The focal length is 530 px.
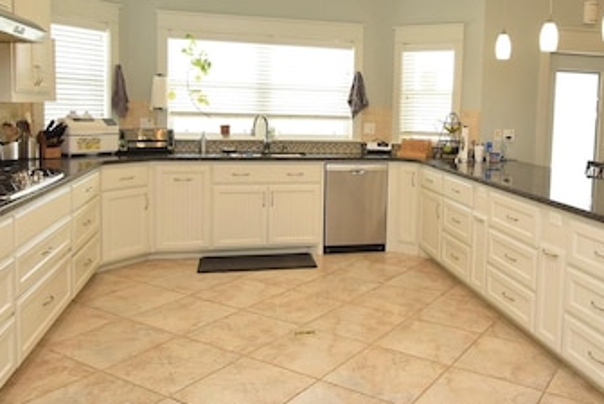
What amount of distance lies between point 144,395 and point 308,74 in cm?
337

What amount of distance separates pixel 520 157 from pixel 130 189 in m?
3.41

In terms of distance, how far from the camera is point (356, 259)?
481cm

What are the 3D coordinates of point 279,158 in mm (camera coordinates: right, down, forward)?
(-173, -391, 4766)

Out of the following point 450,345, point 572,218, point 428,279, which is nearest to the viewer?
point 572,218

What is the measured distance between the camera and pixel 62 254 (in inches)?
136

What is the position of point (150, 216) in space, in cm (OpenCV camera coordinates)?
(-122, 9, 475)

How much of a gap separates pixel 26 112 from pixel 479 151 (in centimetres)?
359

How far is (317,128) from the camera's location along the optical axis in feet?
17.6

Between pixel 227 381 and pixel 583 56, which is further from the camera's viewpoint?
pixel 583 56

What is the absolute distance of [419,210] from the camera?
4795 millimetres

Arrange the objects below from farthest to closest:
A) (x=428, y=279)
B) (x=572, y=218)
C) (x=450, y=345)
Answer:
(x=428, y=279), (x=450, y=345), (x=572, y=218)

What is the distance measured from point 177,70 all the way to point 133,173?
3.83ft

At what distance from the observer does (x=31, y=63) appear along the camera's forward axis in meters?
3.65

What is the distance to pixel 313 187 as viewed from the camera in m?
4.82

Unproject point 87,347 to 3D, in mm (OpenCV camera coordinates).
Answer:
(-1144, 777, 3305)

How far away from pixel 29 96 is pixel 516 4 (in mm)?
3889

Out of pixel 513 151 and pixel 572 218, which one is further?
pixel 513 151

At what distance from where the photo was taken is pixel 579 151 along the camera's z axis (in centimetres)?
488

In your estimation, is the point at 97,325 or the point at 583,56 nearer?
the point at 97,325

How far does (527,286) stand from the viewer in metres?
3.00

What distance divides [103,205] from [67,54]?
1336 millimetres

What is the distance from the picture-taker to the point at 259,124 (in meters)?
5.27
